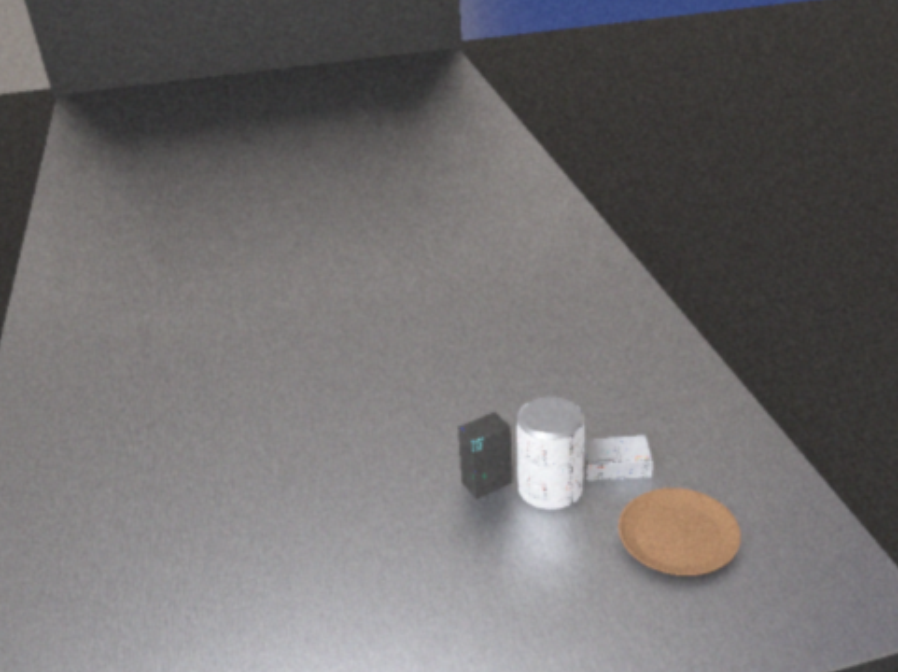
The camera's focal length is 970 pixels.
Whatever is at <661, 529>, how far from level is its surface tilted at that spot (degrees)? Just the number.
0
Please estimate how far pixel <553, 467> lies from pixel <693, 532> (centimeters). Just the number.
16.9
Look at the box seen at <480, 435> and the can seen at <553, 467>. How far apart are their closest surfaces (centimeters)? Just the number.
0.9
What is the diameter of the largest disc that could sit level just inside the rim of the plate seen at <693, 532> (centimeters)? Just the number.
12.6
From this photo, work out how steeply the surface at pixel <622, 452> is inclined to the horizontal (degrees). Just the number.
1
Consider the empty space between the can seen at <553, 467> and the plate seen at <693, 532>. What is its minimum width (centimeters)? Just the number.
5.5
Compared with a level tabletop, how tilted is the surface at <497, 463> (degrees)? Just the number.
90
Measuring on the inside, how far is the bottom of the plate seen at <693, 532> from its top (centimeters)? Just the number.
0.8
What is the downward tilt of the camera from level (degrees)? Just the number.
34
